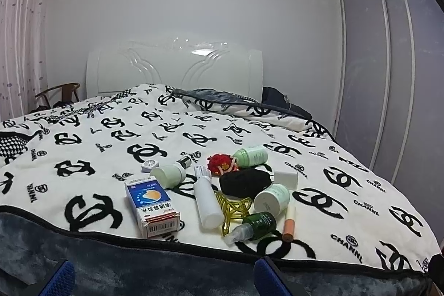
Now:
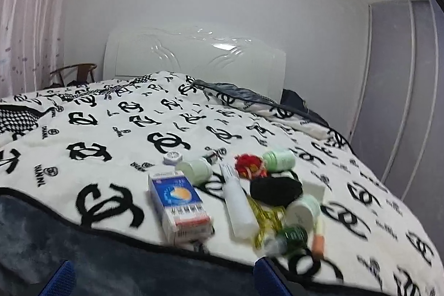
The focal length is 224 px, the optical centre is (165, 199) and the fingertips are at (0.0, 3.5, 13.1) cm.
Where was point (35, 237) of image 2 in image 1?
[31, 244]
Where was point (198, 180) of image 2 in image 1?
[172, 183]
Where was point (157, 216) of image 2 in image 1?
[133, 217]
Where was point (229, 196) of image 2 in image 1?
[199, 193]
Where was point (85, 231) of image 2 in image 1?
[73, 235]
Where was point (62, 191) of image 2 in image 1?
[52, 204]
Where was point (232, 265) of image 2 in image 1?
[202, 253]
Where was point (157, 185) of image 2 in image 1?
[131, 190]
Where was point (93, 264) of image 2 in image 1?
[81, 262]
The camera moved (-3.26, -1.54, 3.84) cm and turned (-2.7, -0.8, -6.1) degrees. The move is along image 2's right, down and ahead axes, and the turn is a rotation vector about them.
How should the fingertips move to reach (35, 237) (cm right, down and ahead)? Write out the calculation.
Match in image 1: (31, 244)
Lens distortion: large, but it mostly cancels out here
With the camera's turn undone = (31, 244) rotated by (2.7, 0.8, 6.1) degrees = (33, 219)
Disparity in y = 219 - 237 = -18 px
Pixels from centre = 219 - 199 = 20 px
Depth = (focal length × move down - pixels from centre × move ahead) / disparity = (224 × (-1.54) - 20 × 3.84) / (-18) = (-344.96 - 76.8) / (-18) = -421.76 / (-18) = 23.4 cm
Right of the camera ≈ -15.7 cm
Down from the camera ≈ 4.5 cm
Offset = (right, down, depth) - fingertips = (-15.7, 4.5, 23.4) - (0.0, 3.5, 13.1) = (-15.7, 1.0, 10.3) cm
If I closed now, would that point be between the fingertips? no
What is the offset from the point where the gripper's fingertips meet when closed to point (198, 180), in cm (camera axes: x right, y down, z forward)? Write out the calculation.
Match in image 1: (172, 183)
Lens distortion: small
With the camera's turn undone = (172, 183) rotated by (2.7, 0.8, 6.1) degrees = (177, 173)
Disparity in x = 177 - 198 = -21 px
Pixels from centre = 177 - 165 = 12 px
Depth = (focal length × move right - pixels from centre × move ahead) / disparity = (224 × (-3.26) - 12 × 3.84) / (-21) = (-730.24 - 46.08) / (-21) = -776.32 / (-21) = 37.0 cm
Right of the camera = (x - centre x) × depth / focal length = (198 - 165) × 37.0 / 224 = 5.5 cm
Down from the camera = (y - centre y) × depth / focal length = (180 - 199) × 37.0 / 224 = -3.1 cm
Offset = (right, down, depth) - fingertips = (5.5, -3.1, 37.0) - (0.0, 3.5, 13.1) = (5.5, -6.6, 23.9) cm
If I closed now, would that point be between the fingertips? no
